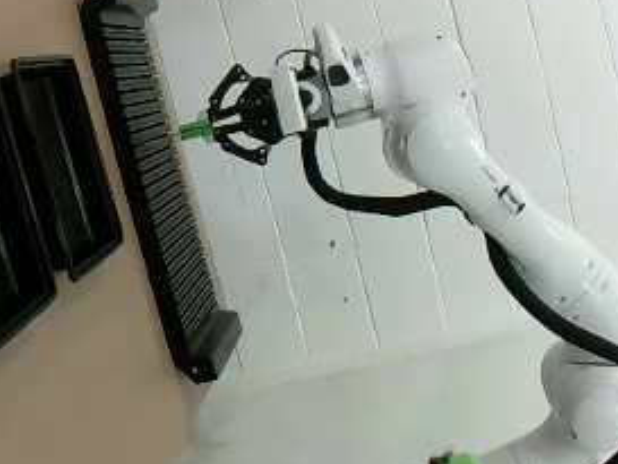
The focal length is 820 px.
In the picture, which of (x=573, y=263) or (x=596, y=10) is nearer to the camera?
(x=573, y=263)

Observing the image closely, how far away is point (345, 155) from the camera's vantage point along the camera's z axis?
2051 mm

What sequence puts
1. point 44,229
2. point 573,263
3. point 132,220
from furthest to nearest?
point 573,263, point 132,220, point 44,229

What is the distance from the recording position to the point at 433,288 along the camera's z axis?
2101 millimetres

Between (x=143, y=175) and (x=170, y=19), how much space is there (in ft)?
4.19

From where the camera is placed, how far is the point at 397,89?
0.93m

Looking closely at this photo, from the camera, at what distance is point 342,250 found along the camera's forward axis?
2096 millimetres

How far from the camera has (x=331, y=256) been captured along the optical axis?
2098 mm

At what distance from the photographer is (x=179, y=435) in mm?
892

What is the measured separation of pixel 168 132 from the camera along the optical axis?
3.395 feet

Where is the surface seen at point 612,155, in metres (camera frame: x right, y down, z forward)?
(0.799, -0.200, 2.052)

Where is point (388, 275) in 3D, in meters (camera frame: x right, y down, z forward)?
(0.205, 0.110, 2.105)

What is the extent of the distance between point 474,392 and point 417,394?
14.9 cm

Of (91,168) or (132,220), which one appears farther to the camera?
(132,220)

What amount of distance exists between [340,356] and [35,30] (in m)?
1.55

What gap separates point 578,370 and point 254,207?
121.4cm

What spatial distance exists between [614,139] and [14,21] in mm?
1729

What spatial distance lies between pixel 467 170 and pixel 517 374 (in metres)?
1.28

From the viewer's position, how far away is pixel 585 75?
201.9cm

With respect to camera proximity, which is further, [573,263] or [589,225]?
[589,225]

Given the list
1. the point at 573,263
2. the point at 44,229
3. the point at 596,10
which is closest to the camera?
the point at 44,229

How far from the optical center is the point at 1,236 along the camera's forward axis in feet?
1.91

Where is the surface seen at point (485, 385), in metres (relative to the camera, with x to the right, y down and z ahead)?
(0.463, 0.398, 2.078)
